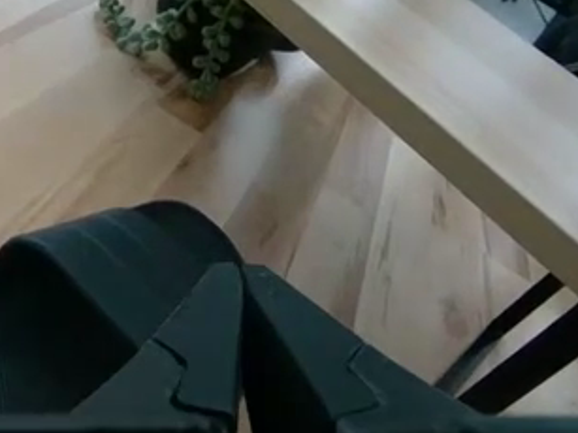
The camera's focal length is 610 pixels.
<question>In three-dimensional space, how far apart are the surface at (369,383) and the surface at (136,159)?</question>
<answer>30.2 cm.</answer>
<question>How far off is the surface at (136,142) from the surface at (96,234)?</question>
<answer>15.5 cm.</answer>
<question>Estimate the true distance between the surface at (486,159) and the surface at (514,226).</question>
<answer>2.3 cm.</answer>
